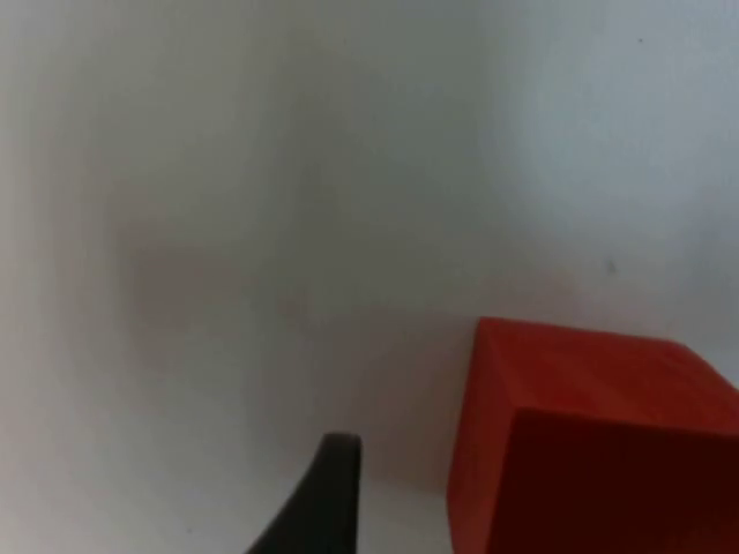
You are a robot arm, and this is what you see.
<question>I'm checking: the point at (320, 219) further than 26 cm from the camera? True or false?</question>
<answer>false</answer>
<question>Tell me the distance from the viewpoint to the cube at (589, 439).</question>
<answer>about 12.1 cm</answer>
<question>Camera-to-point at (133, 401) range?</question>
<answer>about 17.7 cm</answer>
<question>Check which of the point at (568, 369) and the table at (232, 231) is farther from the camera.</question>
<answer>the table at (232, 231)</answer>
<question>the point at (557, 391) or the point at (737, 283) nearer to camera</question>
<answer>the point at (557, 391)</answer>
